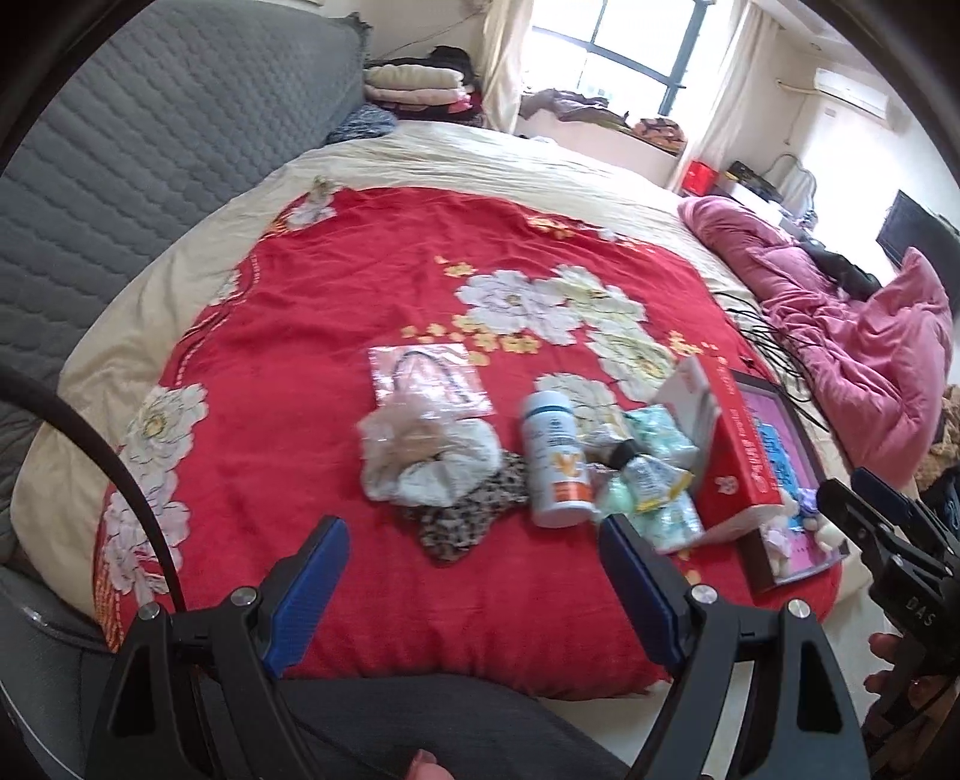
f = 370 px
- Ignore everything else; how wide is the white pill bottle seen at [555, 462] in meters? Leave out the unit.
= 0.048
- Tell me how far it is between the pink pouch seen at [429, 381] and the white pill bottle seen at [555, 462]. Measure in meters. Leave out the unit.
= 0.129
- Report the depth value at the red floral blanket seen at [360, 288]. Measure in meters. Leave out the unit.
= 0.412
